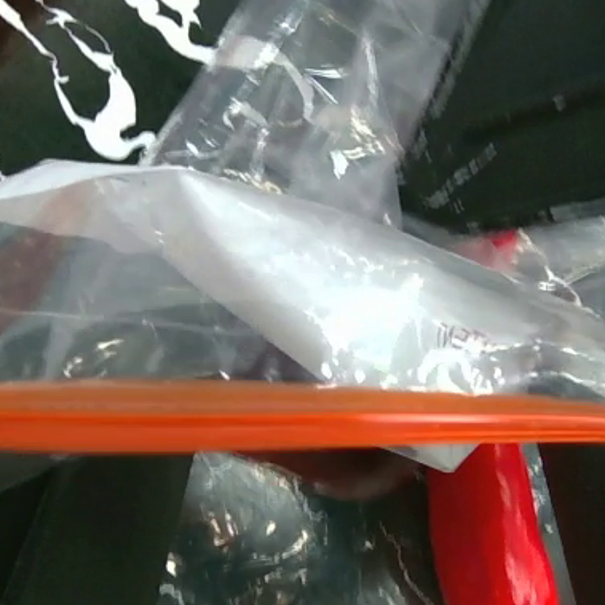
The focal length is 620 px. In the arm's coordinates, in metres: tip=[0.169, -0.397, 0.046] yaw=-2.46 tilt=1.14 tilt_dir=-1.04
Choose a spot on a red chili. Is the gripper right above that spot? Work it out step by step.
Red chili: at (492, 556)
Spot straight below the gripper: (329, 402)
Gap right in the picture ≈ 0.040 m
Gap up in the picture ≈ -0.041 m
Picture right, in the arm's axes = (cos(yaw), sin(yaw)) = (cos(-2.46), sin(-2.46)) = (-0.777, -0.630)
Picture up, in the arm's axes = (-sin(yaw), cos(yaw)) = (0.630, -0.777)
Move = gap right × picture right + gap up × picture up = 0.040 × (-0.777, -0.630) + (-0.041) × (0.630, -0.777) = (-0.057, 0.007) m
New position = tip + move = (0.169, -0.397) + (-0.057, 0.007) = (0.112, -0.390) m
Length of the move = √((-0.057)² + 0.007²) = 0.057 m
Lined up (within 0.02 m)? 0.057 ≥ 0.02, so no
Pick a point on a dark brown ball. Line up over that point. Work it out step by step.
Dark brown ball: at (340, 471)
Spot straight below the gripper: (329, 402)
Gap right in the picture ≈ 0.005 m
Gap up in the picture ≈ -0.019 m
Picture right, in the arm's axes = (cos(yaw), sin(yaw)) = (cos(-2.46), sin(-2.46)) = (-0.777, -0.630)
Picture up, in the arm's axes = (-sin(yaw), cos(yaw)) = (0.630, -0.777)
Move = gap right × picture right + gap up × picture up = 0.005 × (-0.777, -0.630) + (-0.019) × (0.630, -0.777) = (-0.016, 0.012) m
New position = tip + move = (0.169, -0.397) + (-0.016, 0.012) = (0.153, -0.385) m
Length of the move = √((-0.016)² + 0.012²) = 0.02000 m
Lined up before the move (within 0.02 m)? 0.02000 ≥ 0.02, so no
